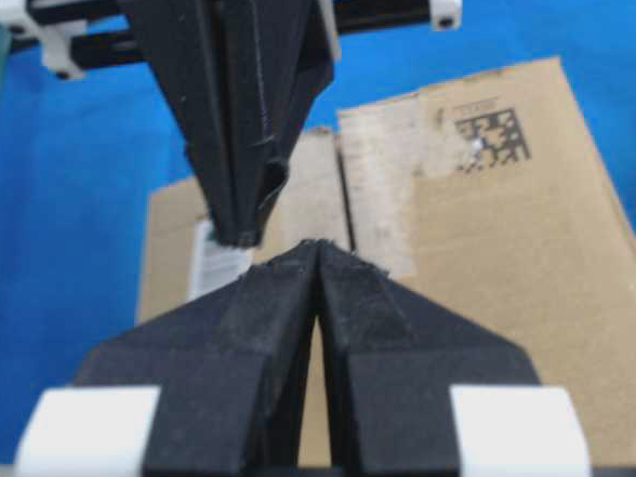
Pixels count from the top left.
3D dist the spot at pixel (610, 60) to the spot at pixel (546, 197) (cm) ... 21.7
depth reading for the spot at pixel (500, 302) (cm) ... 24.1
far object the spot at pixel (546, 197) vs the spot at pixel (241, 122) ... spot at pixel (546, 197)
the spot at pixel (68, 302) camera range (cm) ... 45.2
